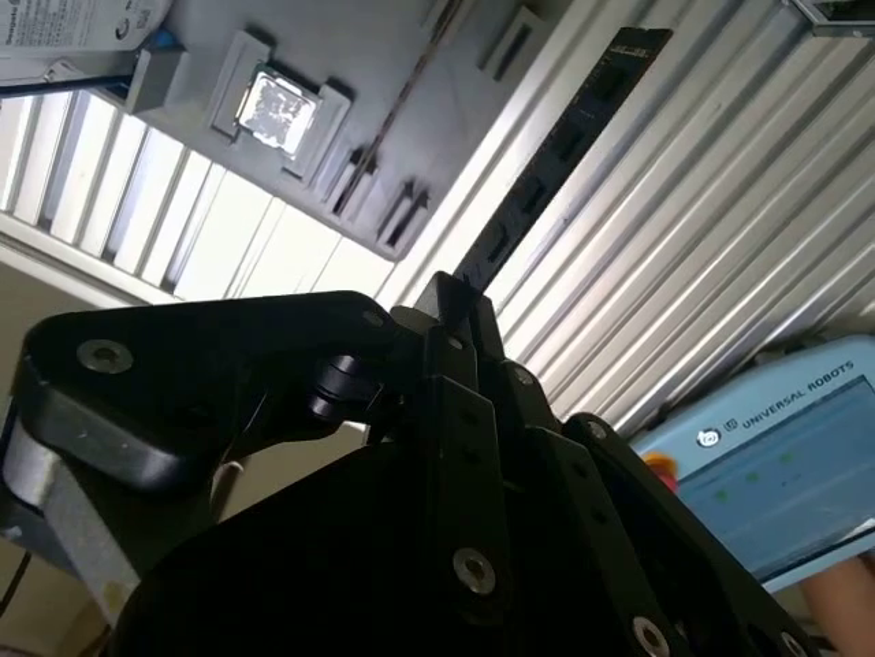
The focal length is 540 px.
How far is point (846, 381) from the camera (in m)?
0.365
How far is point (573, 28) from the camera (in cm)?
28.6
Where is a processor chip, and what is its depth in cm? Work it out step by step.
Position in the image: (278, 110)
Edges: (246, 96), (306, 128)
Size in the image = √((306 - 246)² + (128 - 96)²) = 68 px
Actual size ≈ 3.5 cm
Distance from the camera = focal length · actual size / size in the image = 540 · 3.5 / 68 = 27.8 cm
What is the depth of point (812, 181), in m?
0.328
